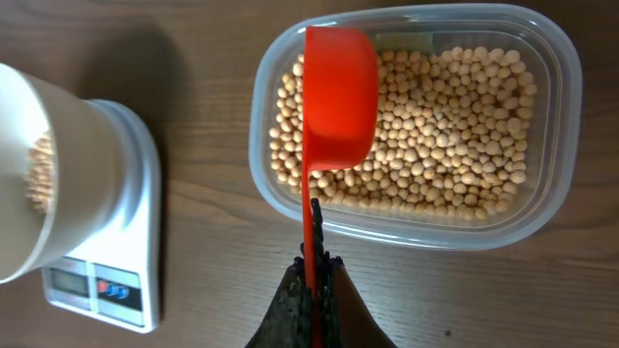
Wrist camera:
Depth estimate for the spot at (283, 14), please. I'd estimate 26.2 cm.
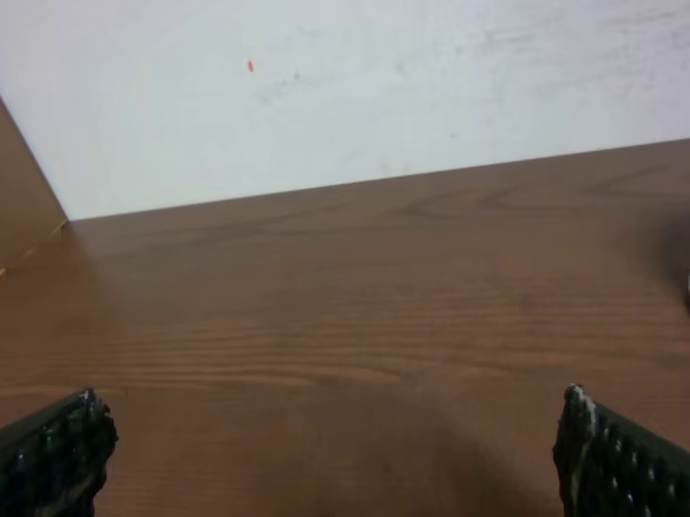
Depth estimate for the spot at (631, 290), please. I'd estimate 33.5 cm.
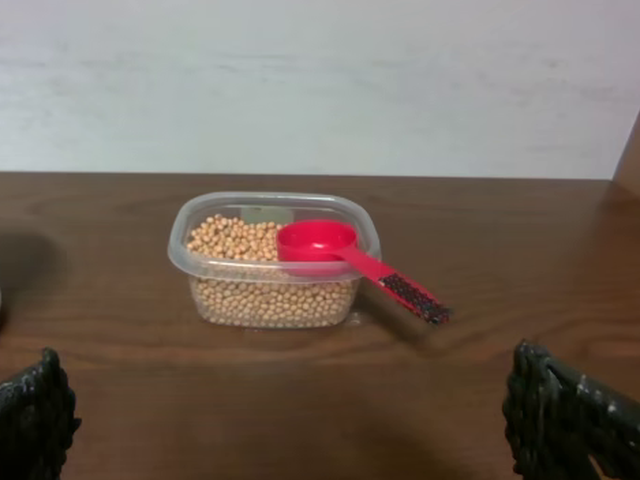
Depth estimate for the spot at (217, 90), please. I'd estimate 54.7 cm.
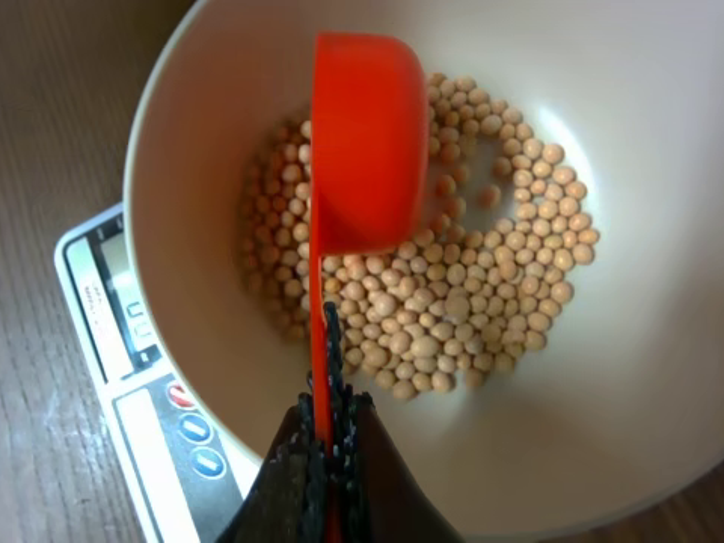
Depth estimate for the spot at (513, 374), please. I'd estimate 17.0 cm.
